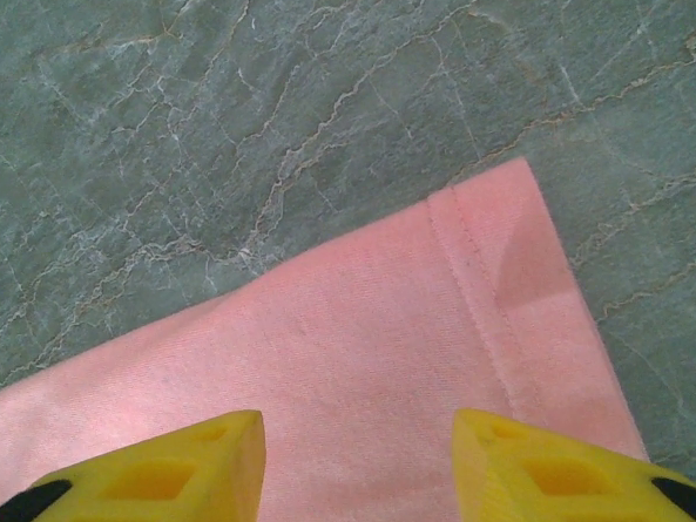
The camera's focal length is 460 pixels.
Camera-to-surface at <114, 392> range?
14.4 centimeters
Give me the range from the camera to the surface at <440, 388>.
11.6 centimeters
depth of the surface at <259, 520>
13.0 centimeters
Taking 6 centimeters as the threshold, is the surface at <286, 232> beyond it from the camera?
Yep
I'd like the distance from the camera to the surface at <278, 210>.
12.8 centimeters
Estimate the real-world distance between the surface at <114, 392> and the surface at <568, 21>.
16.3 centimeters
